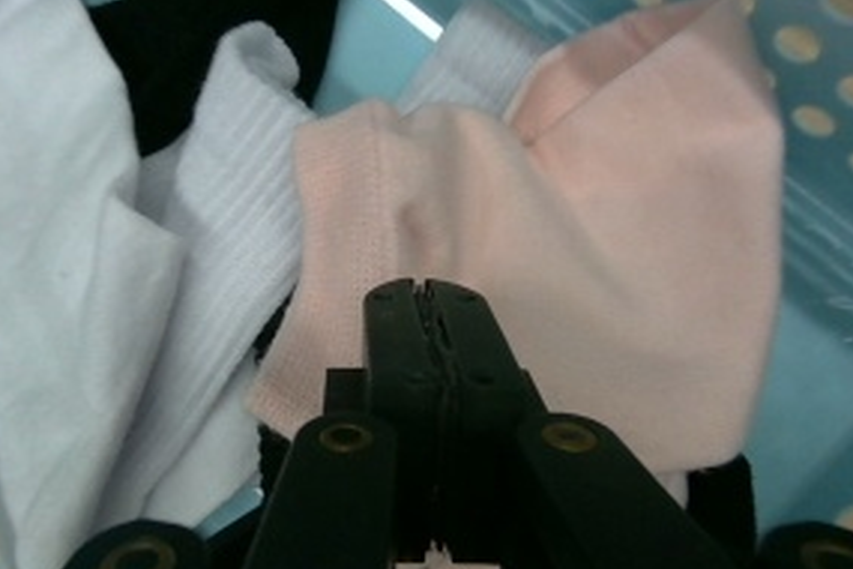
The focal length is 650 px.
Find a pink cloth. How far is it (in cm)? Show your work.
Pixel: (633, 166)
Endpoints: (300, 194), (777, 244)
Apparent size = √((777 - 300)² + (244 - 194)²) = 480 px
Real size ≈ 8.2 cm
Distance from the camera = focal length · real size / apparent size = 650 · 8.2 / 480 = 11.1 cm
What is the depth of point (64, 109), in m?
0.16
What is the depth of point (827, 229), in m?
0.15
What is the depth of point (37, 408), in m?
0.14
